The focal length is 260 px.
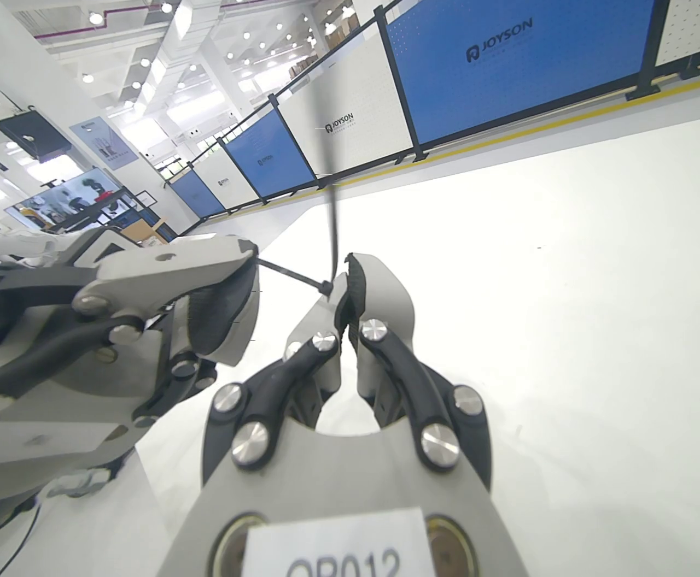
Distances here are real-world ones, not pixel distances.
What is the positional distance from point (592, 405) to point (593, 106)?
229.7 centimetres

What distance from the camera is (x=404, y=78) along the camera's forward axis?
193.1cm

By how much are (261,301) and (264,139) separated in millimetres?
3106

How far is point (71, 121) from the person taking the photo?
11.481 feet

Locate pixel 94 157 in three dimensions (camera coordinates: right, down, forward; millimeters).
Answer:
(-3930, -1811, 3655)

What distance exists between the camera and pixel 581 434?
0.14 metres

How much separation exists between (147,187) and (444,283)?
5.44 m

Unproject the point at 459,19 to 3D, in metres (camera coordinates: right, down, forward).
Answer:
(0.683, -1.665, 1.585)

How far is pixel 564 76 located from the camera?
157.0 cm

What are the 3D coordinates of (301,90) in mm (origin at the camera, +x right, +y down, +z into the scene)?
(-492, -1767, 2325)

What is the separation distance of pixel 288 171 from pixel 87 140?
3320 mm

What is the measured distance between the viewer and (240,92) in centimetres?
506.7

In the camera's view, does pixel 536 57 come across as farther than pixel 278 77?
No

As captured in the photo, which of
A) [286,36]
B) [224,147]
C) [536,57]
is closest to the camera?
[536,57]

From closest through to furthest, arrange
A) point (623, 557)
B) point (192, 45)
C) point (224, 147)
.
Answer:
1. point (623, 557)
2. point (224, 147)
3. point (192, 45)

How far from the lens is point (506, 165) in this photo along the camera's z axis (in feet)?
1.26

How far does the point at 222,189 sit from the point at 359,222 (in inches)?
163.43

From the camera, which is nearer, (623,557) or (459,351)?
(623,557)

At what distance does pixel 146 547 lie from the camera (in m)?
0.98

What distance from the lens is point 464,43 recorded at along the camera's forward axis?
1654 millimetres

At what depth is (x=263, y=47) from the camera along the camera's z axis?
5139 millimetres

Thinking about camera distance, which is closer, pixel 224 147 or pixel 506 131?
pixel 506 131

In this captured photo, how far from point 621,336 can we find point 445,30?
2292 millimetres
